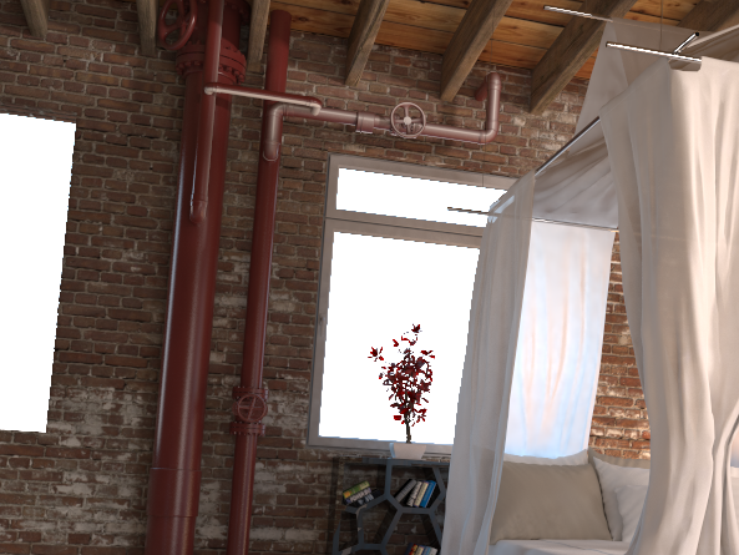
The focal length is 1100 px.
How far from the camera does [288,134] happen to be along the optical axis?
6.80m

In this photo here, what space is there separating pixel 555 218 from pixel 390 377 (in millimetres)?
1407

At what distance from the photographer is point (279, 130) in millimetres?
6414

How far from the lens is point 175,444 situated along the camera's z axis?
6099 mm

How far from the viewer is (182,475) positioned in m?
6.07

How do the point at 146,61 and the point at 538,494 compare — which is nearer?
the point at 538,494

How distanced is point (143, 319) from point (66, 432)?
2.46 ft

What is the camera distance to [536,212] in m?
5.55

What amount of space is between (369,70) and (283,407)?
6.96 feet

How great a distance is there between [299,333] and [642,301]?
3.43 metres

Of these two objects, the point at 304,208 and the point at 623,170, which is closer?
the point at 623,170

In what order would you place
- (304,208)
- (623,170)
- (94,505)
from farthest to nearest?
1. (304,208)
2. (94,505)
3. (623,170)

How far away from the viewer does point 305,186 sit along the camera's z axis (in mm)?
6766

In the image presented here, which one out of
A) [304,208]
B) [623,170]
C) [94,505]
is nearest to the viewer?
[623,170]

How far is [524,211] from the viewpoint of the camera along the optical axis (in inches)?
190

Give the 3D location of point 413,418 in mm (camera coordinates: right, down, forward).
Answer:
(253, 817, 6384)

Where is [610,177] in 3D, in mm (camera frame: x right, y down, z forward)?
(1169, -491, 5340)

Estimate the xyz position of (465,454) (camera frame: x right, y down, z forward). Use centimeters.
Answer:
(46, 85, 527)

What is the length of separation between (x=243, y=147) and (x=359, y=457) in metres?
1.96

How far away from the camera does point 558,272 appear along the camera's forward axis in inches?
220

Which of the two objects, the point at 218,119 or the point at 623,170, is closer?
the point at 623,170

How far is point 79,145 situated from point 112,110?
11.0 inches

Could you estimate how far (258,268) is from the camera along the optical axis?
21.0 feet
